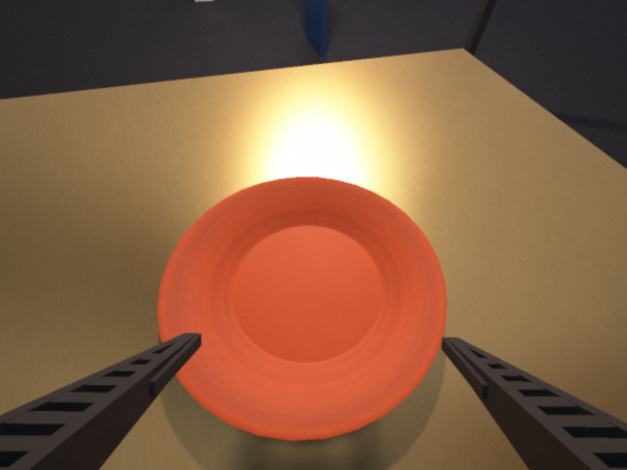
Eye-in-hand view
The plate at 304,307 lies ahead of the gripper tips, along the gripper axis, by 11.4 cm.
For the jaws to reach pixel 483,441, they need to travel 9.7 cm to the right, 9.6 cm down and 6.6 cm forward.
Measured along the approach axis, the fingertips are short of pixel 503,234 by 17.5 cm.
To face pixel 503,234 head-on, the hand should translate 16.8 cm to the right and 2.1 cm up.
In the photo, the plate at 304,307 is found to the left of the gripper.
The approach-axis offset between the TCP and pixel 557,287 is 14.0 cm.
